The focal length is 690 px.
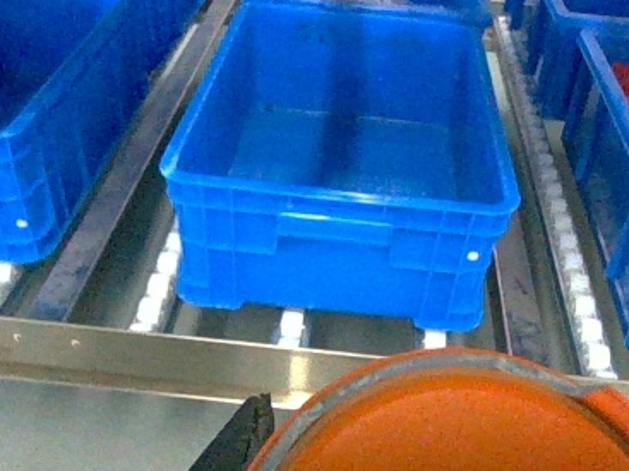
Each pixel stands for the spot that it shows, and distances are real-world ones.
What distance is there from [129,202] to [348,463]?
30.87 inches

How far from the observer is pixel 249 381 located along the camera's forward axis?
683 millimetres

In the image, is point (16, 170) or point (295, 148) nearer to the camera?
point (16, 170)

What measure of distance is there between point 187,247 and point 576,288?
0.440 m

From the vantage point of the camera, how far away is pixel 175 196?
2.034ft

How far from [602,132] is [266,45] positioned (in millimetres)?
464

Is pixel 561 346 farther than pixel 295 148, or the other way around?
pixel 295 148

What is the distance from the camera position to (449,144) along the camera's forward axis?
0.966 m

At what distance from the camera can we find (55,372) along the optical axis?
0.707 metres

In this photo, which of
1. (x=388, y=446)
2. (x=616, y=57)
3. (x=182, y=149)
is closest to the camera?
(x=388, y=446)

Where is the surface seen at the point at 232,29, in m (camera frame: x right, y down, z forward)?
(-0.102, -0.257, 0.856)

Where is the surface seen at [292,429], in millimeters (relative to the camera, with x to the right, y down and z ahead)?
(-2, 20, 70)

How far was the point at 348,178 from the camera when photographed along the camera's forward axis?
2.965 feet

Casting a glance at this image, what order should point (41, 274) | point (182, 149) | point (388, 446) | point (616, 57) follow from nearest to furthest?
point (388, 446)
point (182, 149)
point (41, 274)
point (616, 57)

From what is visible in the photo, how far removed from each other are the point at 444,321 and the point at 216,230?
0.246 meters

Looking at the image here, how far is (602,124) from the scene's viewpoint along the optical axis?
83.0 centimetres

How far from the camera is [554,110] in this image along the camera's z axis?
3.365 feet

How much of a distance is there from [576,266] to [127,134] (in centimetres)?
62.3

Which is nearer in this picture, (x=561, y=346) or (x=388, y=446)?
(x=388, y=446)

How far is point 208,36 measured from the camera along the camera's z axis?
1169mm

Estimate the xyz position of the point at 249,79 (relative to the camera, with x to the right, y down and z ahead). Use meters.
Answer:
(-0.090, -0.218, 0.959)

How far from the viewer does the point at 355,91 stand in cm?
99.0

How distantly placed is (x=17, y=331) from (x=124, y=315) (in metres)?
0.106
